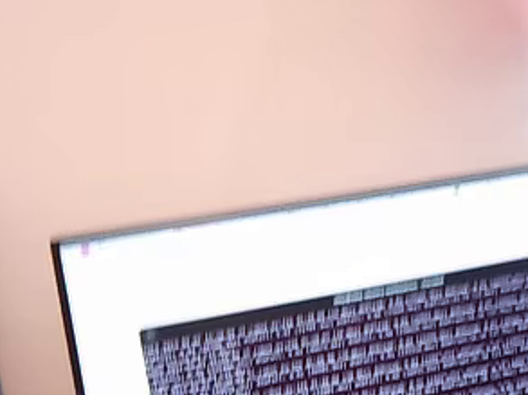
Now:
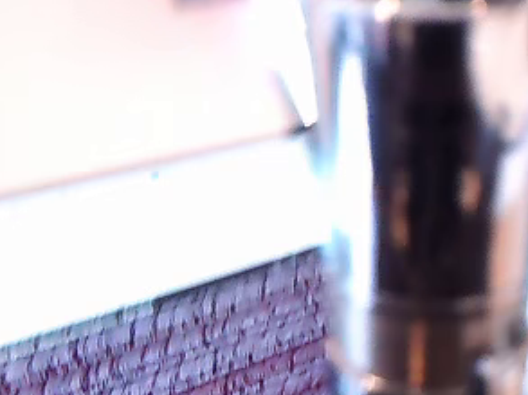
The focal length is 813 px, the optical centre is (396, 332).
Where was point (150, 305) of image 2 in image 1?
[441, 278]
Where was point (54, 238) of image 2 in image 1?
[384, 222]
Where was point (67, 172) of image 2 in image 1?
[394, 173]
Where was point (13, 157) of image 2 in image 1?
[358, 159]
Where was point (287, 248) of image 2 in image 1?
out of view
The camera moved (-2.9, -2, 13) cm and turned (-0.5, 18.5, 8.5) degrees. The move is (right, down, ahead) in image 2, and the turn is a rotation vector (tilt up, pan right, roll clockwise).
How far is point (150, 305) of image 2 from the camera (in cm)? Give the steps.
In image 1: (441, 278)
Lens distortion: small
Corrected for the turn = (441, 278) rotated by (0.5, -18.5, -8.5) degrees = (164, 283)
Parallax in y = 283 − 305 = -22 px
Pixels from centre = 283 − 332 = -49 px
Depth = (focal length × move down − pixels from centre × move ahead) ÷ parallax = (813 × (-2) − (-49) × 13) ÷ (-22) = (-1626 − (-637)) ÷ (-22) = -989 ÷ (-22) = 45.0 cm
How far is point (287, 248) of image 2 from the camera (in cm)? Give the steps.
In image 1: out of view, so can't triangulate
Estimated depth ≈ 51.0 cm
